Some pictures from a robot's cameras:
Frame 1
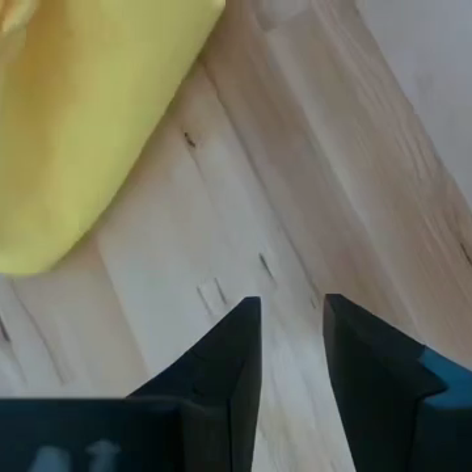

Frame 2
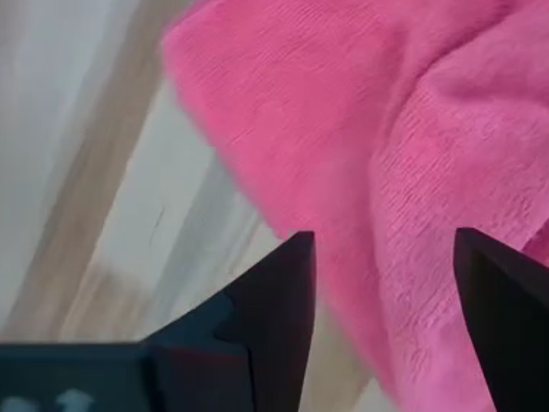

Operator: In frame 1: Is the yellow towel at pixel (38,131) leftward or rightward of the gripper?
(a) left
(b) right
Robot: a
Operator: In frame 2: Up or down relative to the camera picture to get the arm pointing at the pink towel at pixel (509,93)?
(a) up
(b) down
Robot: a
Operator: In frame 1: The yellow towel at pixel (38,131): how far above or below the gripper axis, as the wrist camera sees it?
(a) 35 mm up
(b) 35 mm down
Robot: a
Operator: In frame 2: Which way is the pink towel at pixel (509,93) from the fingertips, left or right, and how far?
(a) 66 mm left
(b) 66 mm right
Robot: b
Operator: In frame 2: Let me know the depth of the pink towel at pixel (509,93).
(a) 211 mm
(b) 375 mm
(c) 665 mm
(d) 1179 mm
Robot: a
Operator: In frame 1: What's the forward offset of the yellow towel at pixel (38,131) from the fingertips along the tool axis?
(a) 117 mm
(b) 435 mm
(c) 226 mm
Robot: a
